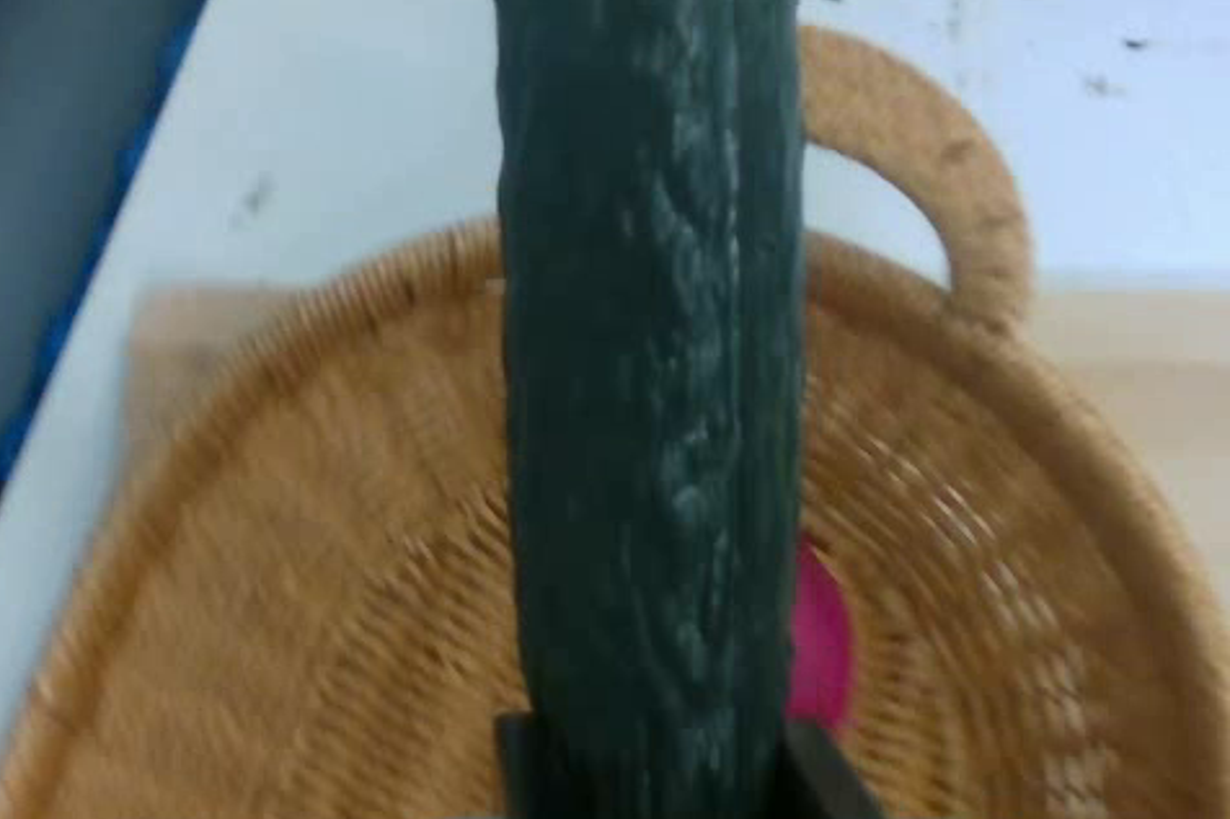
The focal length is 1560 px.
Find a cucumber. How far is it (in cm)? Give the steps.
Pixel: (647, 83)
Opposite edges: (511, 475), (798, 463)
Size in the image = √((798 − 511)² + (475 − 463)²) = 287 px
Actual size ≈ 2.8 cm
Depth = focal length × actual size / size in the image = 1560 × 2.8 / 287 = 15.2 cm
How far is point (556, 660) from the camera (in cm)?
15.5
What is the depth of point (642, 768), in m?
0.15
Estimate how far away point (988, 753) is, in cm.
39.4
